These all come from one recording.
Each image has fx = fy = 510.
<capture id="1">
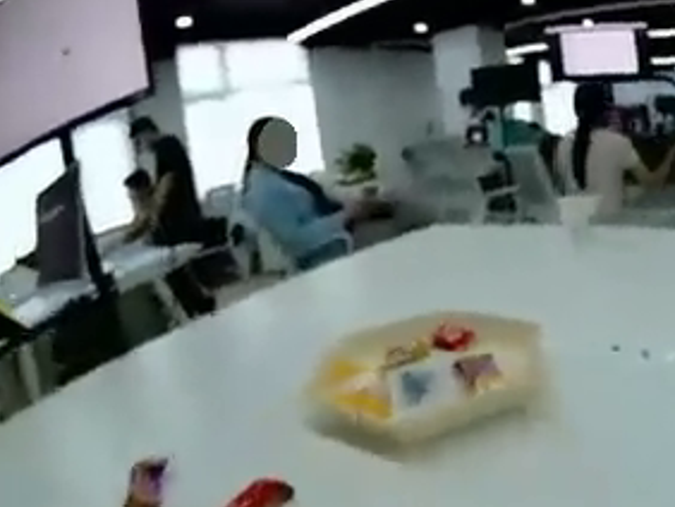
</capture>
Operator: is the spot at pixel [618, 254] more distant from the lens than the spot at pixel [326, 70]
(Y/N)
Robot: N.
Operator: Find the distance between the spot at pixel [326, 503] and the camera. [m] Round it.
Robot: The camera is separated from the spot at pixel [326, 503] by 0.3 m.
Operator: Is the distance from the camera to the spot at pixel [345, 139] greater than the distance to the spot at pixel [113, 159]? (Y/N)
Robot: Y.
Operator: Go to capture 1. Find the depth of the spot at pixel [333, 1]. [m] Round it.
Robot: The distance between the lens and the spot at pixel [333, 1] is 5.0 m.
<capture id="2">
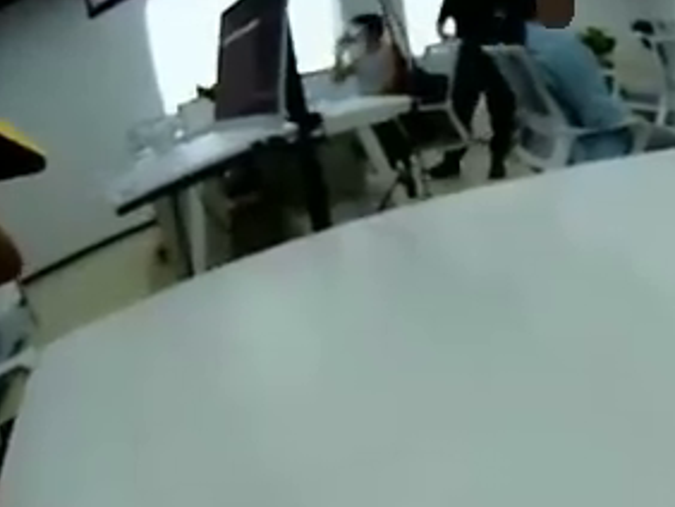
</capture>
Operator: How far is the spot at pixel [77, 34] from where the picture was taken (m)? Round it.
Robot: Along the camera's viewing axis, the spot at pixel [77, 34] is 3.6 m out.
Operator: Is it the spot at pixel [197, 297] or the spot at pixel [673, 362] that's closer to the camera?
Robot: Checking the spot at pixel [197, 297] against the spot at pixel [673, 362], the one with less depth is the spot at pixel [673, 362].
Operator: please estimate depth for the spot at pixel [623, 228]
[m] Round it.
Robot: The camera is separated from the spot at pixel [623, 228] by 0.4 m.
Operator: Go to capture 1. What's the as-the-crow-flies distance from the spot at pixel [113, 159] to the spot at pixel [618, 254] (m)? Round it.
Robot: distance from the spot at pixel [113, 159] to the spot at pixel [618, 254] is roughly 4.7 m
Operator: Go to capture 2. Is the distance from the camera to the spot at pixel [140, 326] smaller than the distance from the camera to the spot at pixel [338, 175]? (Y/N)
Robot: Y.
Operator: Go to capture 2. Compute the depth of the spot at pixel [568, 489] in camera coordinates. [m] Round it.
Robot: The spot at pixel [568, 489] lies at roughly 0.2 m from the camera.
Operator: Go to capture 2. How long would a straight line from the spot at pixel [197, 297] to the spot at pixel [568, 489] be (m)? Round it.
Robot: The direct distance between the spot at pixel [197, 297] and the spot at pixel [568, 489] works out to 0.4 m.
